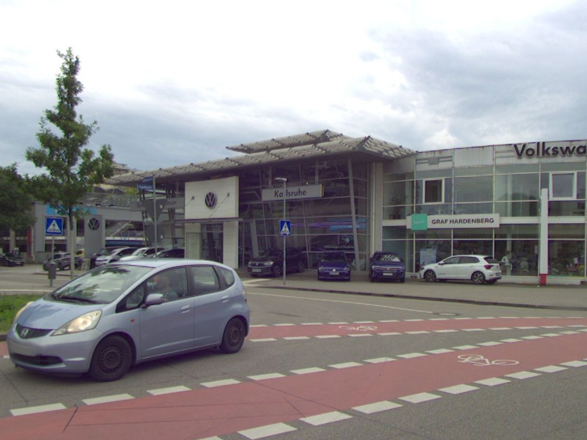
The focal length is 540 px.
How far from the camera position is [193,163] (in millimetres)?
36691

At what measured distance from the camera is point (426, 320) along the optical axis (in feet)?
43.7

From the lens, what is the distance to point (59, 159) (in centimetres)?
1342

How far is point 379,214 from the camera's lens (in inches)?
1342

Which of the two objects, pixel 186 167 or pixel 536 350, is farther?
pixel 186 167

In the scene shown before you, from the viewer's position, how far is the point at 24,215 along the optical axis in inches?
2309

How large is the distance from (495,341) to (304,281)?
18.4 m

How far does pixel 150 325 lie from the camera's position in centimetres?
694

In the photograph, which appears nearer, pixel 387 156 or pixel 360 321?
pixel 360 321

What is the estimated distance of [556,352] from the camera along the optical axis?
9.02 metres

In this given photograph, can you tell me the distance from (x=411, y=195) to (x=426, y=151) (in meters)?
2.88

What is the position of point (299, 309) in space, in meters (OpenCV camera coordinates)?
(0.17, 2.50, 15.52)

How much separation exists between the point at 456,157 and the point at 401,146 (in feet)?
10.2

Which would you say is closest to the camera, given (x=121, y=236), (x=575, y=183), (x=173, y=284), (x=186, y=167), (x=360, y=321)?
(x=173, y=284)

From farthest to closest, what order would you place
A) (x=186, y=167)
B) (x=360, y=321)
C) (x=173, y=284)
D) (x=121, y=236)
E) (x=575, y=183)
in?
(x=121, y=236) > (x=186, y=167) > (x=575, y=183) > (x=360, y=321) > (x=173, y=284)

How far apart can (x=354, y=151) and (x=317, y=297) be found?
13058mm

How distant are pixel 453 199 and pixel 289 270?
10858mm

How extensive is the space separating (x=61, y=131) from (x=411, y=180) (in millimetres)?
23940

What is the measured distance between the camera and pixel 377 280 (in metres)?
29.7

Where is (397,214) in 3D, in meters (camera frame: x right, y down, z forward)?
(6.29, -0.26, 33.75)

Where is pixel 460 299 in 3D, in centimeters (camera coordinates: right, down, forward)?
(609, 283, 2031)

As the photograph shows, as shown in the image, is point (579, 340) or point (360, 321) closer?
point (579, 340)

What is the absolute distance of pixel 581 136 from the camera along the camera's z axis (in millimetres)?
29390
